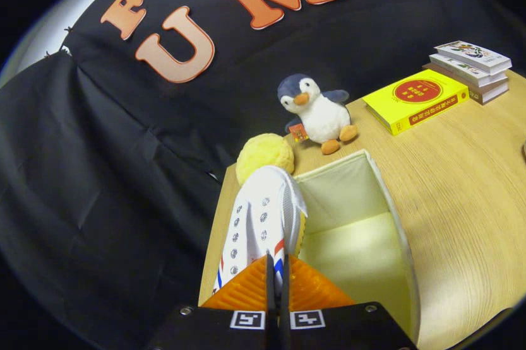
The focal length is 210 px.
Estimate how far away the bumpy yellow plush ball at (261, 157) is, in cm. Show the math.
Physical size ≈ 14.6 cm
Edges: (236, 163), (292, 150)
Apparent size = sqrt((292 - 236)^2 + (163 - 150)^2) = 57 px
Distance = focal length * physical size / apparent size = 210 * 14.6 / 57 = 53.8 cm
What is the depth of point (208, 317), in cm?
6.2
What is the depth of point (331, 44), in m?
0.539
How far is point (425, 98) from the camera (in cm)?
38.3
